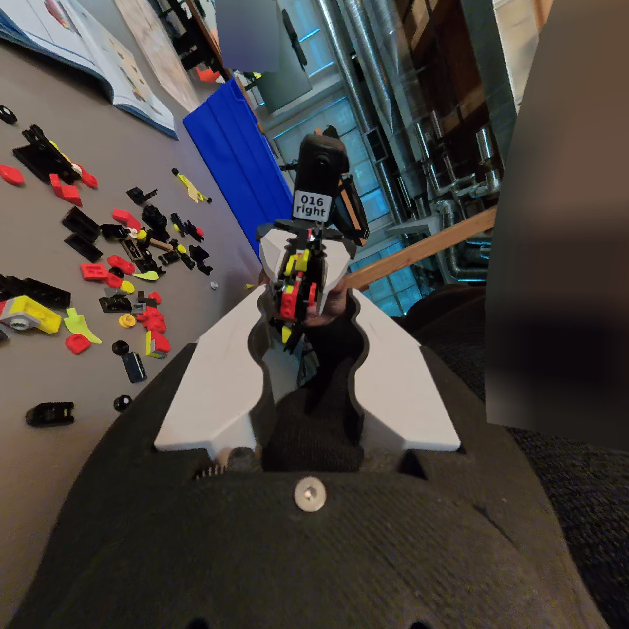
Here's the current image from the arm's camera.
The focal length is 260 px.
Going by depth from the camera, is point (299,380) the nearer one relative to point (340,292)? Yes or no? no
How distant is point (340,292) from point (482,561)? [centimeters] My estimate is 25.5 centimetres.
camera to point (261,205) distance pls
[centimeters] About 45.6 centimetres from the camera.
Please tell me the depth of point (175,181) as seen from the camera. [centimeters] I'd estimate 29.8 centimetres.
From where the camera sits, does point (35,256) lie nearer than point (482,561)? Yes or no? no
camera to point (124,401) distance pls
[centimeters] 12.8 centimetres or so.
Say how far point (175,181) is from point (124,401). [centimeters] 26.4 centimetres or so.
